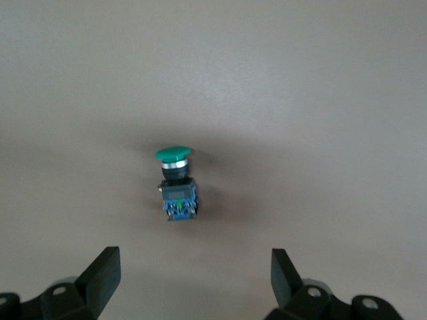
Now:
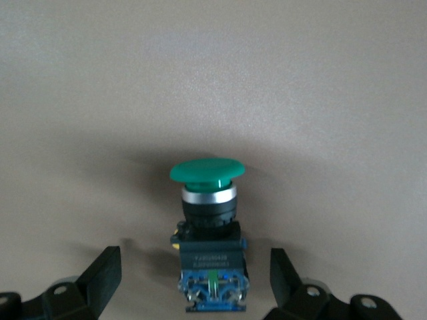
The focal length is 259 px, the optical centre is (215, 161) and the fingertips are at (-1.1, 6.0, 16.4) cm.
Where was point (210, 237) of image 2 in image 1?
[176, 184]
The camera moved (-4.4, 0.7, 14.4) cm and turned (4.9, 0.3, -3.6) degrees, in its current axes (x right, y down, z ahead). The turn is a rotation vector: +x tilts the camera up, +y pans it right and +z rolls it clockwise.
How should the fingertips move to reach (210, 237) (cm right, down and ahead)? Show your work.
Same point in image 1: (176, 184)
Lens distortion: small
Without the rotation = (176, 184) rotated by (-4.9, -0.3, 3.6) degrees = (172, 204)
Parallax in x = 172 - 210 = -38 px
Pixels from centre = 172 - 215 = -43 px
Depth = (focal length * move right - pixels from centre * move ahead) / parallax = (259 * (-4.4) - (-43) * 14.4) / (-38) = (-1139.6 - (-619.2)) / (-38) = -520.4 / (-38) = 13.7 cm
Right of the camera = (x - centre x) * depth / focal length = (210 - 215) * 13.7 / 259 = -0.3 cm
Down from the camera = (y - centre y) * depth / focal length = (237 - 161) * 13.7 / 259 = 4.0 cm
From the fingertips = (right, down, depth) - fingertips = (-0.3, 4.0, 13.7) - (-1.1, 6.0, 16.4) = (0.8, -2.0, -2.7) cm
Is that point where the fingertips would close? no
